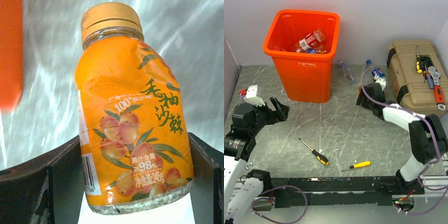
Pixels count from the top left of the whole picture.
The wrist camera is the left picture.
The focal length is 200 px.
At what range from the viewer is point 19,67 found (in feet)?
0.957

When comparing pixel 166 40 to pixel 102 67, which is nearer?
pixel 102 67

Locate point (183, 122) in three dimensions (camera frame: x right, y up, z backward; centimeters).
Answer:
(4.0, -0.6, -10.9)

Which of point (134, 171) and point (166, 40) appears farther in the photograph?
point (166, 40)

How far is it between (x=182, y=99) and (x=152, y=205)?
0.136 m

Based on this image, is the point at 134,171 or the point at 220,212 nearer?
the point at 220,212

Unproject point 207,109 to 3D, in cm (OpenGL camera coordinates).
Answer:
(9.6, 0.3, -19.0)

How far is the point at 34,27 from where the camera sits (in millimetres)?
285

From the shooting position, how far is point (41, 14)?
0.920 feet

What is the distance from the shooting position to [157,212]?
21.4 cm

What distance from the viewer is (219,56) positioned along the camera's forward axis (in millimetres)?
185

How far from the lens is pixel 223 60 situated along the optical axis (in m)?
0.183

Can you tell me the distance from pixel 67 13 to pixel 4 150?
0.205m

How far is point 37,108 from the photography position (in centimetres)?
28.3

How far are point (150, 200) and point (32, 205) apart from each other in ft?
0.156

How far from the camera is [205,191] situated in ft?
0.297

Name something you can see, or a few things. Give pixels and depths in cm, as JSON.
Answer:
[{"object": "orange juice bottle", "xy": [132, 117], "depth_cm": 9.8}]

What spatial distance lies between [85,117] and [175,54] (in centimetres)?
14.1
